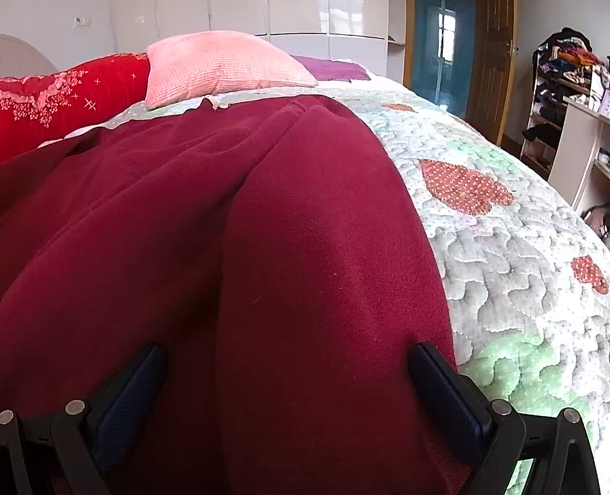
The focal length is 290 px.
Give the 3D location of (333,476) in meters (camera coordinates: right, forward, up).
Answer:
(0.010, 0.066, -0.067)

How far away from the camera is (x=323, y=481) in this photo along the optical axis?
0.064 m

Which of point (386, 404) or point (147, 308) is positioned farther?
point (147, 308)

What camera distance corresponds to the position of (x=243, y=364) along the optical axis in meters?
0.095

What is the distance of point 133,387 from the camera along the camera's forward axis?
7.3 cm

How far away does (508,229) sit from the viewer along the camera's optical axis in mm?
184

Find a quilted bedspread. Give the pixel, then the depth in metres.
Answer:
(531,274), 0.147 metres

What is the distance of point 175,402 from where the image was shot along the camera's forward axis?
9.0 centimetres

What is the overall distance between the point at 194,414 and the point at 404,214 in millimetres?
151

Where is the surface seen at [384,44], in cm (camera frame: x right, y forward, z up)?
(60.7, 173.3, 150.6)

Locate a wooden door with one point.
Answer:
(492, 41)

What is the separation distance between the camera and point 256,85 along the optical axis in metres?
0.633

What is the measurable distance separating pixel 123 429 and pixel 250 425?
1.61 inches

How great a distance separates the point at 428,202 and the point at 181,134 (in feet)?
0.849

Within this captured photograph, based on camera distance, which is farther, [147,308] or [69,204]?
[69,204]

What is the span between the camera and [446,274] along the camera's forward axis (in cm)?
14.7

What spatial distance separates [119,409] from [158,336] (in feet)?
0.156

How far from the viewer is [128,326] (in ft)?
0.355

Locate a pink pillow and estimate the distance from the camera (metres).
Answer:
(222, 64), 0.576 metres

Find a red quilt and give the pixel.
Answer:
[22, 121]

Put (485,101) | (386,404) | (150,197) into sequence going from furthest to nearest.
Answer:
(485,101) → (150,197) → (386,404)
